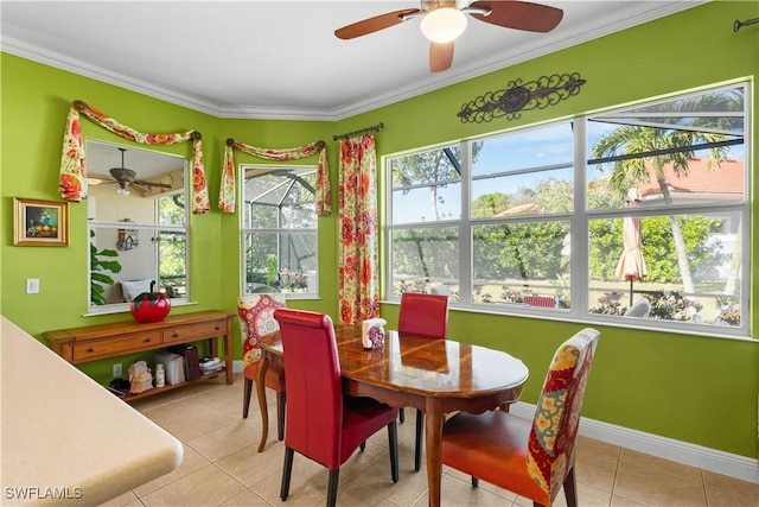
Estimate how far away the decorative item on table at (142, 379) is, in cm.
311.9
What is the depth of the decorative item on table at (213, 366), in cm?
360.2
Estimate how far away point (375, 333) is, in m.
2.186
